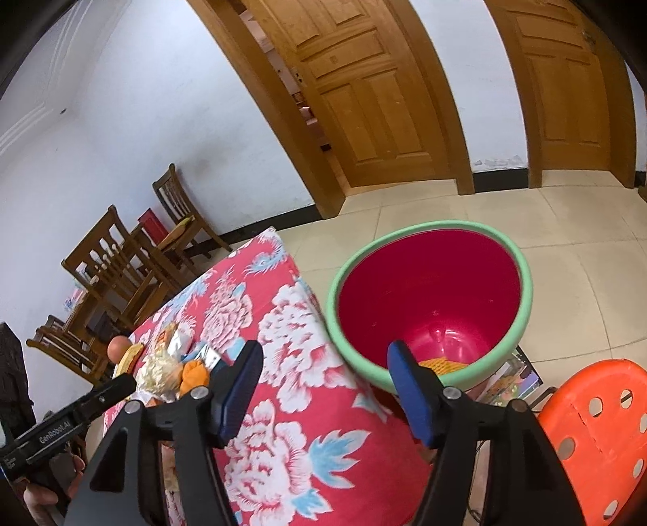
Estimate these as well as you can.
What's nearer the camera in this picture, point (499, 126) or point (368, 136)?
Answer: point (499, 126)
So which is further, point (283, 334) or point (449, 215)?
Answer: point (449, 215)
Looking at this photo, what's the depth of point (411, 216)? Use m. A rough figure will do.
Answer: 1.25 metres
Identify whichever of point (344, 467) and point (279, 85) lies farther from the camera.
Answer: point (279, 85)
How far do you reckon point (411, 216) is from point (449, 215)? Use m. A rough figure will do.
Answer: 0.21 metres
